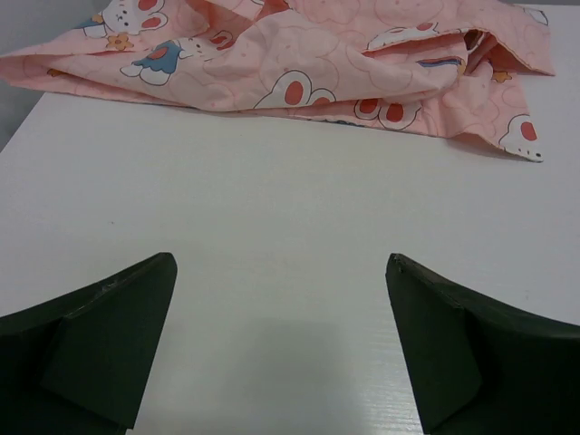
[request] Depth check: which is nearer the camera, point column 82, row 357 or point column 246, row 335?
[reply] point column 82, row 357
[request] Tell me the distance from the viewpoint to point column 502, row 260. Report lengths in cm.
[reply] 23.2 centimeters
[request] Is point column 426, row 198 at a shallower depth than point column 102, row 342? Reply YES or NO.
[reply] NO
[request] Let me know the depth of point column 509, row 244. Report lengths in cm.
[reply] 23.8 centimeters
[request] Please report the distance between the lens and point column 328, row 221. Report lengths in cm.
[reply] 25.8 centimeters
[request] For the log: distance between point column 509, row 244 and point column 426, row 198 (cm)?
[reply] 6.3 centimeters
